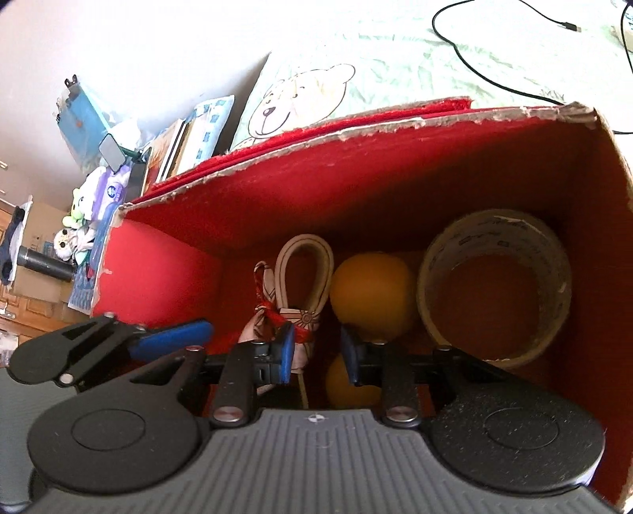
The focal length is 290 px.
Which of the spot at (396,275) and the spot at (199,243) is at the front, depth-wise?
Answer:
The spot at (396,275)
How much distance separates the camera from the spot at (328,15)? Roughly is fine. Write numbers in words.
Answer:
Thirty-seven centimetres
What distance separates the spot at (199,243) from the spot at (396,275)? Roughly is fine. Write numbers in words.
Answer:
Eighteen centimetres
